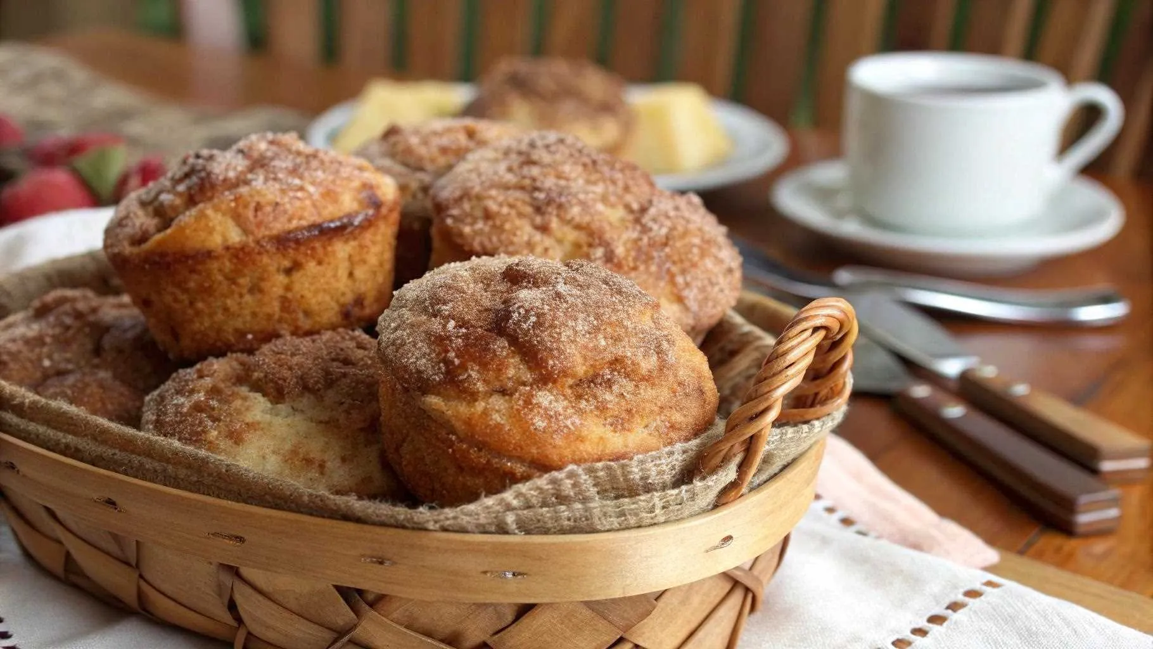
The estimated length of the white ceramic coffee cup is 4.2 inches.
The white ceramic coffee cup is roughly 2.8 inches across.
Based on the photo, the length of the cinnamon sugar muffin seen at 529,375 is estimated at 3.1 inches.
